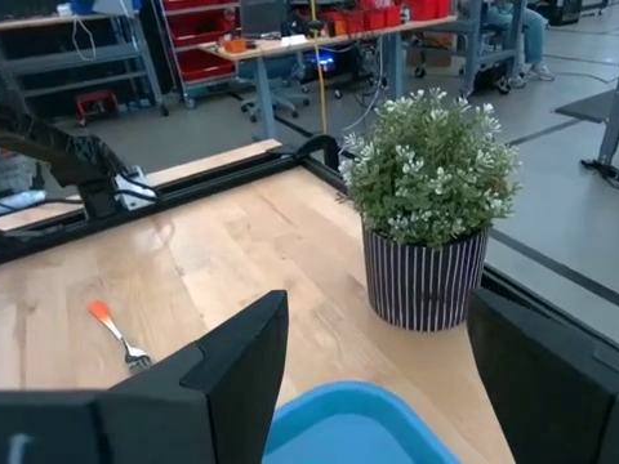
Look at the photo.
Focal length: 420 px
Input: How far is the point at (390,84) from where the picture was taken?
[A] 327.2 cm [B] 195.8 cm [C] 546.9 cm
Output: A
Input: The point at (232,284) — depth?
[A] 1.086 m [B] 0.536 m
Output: B
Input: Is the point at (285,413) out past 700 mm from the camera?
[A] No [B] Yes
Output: A
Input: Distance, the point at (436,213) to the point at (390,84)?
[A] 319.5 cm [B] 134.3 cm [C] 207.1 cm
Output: A
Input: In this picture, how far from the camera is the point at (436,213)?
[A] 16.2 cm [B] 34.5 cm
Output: B
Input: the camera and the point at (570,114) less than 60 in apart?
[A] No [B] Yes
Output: A
